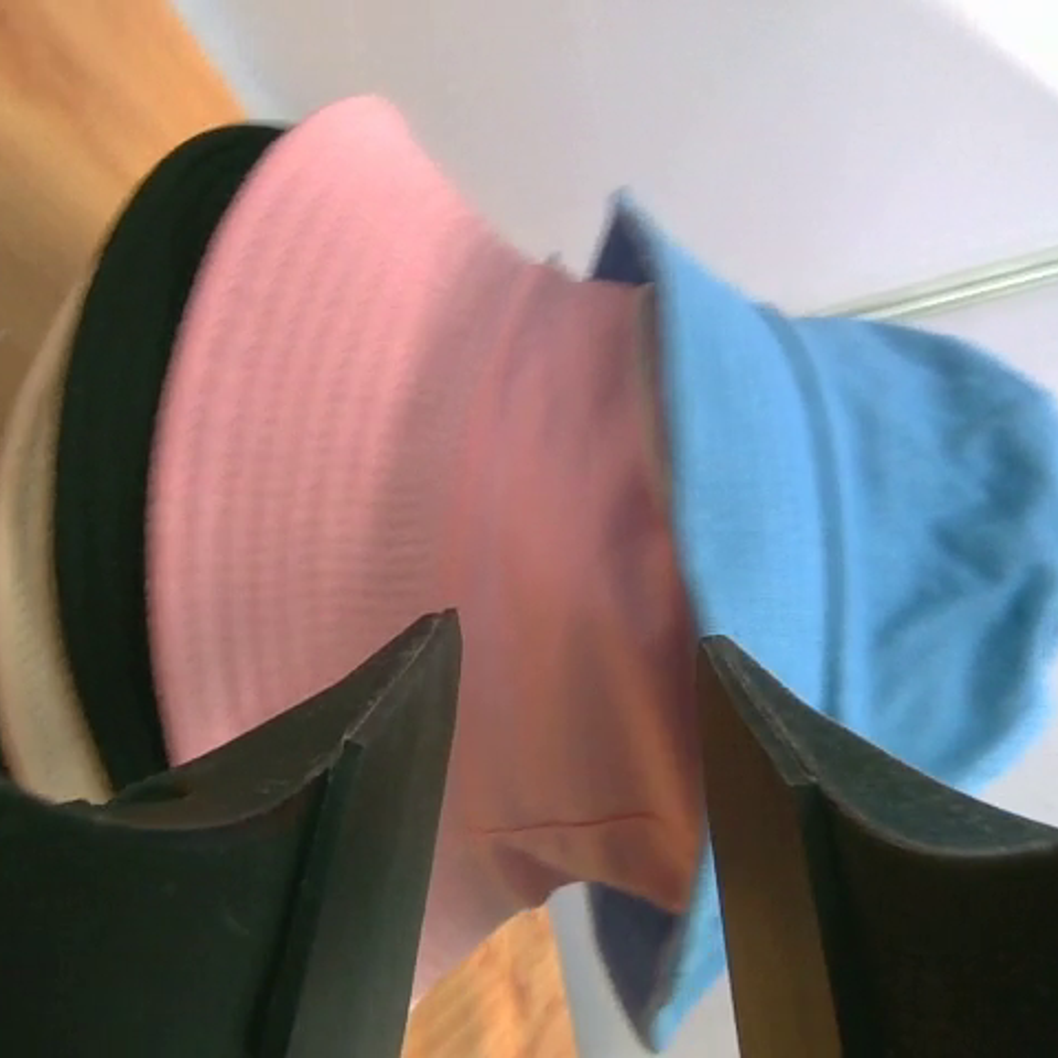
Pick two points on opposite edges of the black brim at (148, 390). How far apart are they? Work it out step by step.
Actual size ≈ 13.4 cm
Edges: (88, 724), (194, 137)
Apparent size = √((194 − 88)² + (724 − 137)²) = 596 px
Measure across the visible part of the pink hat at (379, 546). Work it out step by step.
Actual size ≈ 10.8 cm
Edges: (151, 577), (667, 509)
Apparent size = √((667 − 151)² + (577 − 509)²) = 520 px
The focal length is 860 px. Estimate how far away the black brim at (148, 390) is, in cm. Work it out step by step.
Distance from the camera = focal length × actual size / apparent size = 860 × 13.4 / 596 = 19.3 cm
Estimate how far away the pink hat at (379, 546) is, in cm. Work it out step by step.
Distance from the camera = focal length × actual size / apparent size = 860 × 10.8 / 520 = 17.9 cm
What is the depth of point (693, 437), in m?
0.18
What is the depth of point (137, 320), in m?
0.17
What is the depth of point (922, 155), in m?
0.80
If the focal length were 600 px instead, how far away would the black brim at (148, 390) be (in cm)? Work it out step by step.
Distance from the camera = focal length × actual size / apparent size = 600 × 13.4 / 596 = 13.5 cm
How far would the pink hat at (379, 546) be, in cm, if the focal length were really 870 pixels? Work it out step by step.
Distance from the camera = focal length × actual size / apparent size = 870 × 10.8 / 520 = 18.1 cm
